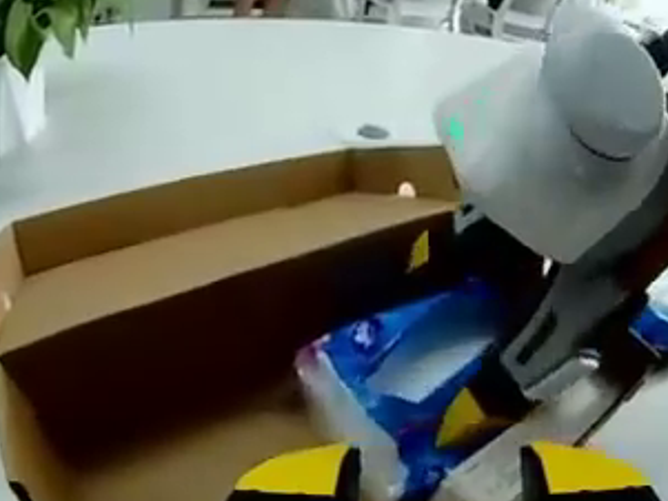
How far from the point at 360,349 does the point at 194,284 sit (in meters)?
0.090

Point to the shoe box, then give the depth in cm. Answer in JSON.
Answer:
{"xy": [163, 313], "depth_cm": 21.4}

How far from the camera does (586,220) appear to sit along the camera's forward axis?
127 millimetres

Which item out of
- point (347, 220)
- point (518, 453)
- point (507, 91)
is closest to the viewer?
point (507, 91)

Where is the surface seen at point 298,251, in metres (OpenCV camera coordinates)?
(-0.019, 0.001, 0.248)

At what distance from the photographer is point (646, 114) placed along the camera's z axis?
102 millimetres

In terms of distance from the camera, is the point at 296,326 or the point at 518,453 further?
the point at 296,326

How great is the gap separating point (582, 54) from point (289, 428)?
0.237 m

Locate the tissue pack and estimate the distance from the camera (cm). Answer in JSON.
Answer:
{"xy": [407, 380], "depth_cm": 22.3}

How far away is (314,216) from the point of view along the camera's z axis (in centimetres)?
33.4

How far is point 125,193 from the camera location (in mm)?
329

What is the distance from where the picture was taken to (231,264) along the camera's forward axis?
0.241 m

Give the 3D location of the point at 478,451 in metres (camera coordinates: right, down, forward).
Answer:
(0.066, 0.099, 0.207)

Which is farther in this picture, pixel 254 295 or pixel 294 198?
pixel 294 198

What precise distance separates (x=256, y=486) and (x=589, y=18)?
0.147 meters

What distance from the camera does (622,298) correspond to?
0.148 m

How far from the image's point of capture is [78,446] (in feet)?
0.738

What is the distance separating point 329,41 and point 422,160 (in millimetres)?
626

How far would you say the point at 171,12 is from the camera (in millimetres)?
2705
